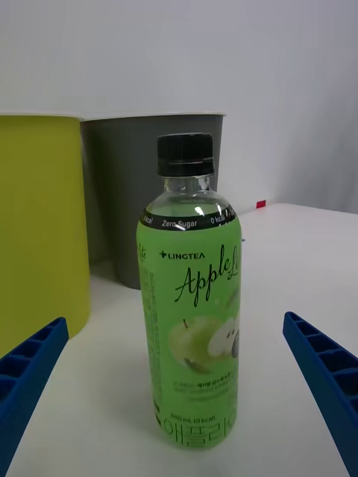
Q: Width across the bottle, please.
A: 5.9 cm
Q: What's the depth of the bottle in this frame?
A: 15.9 cm
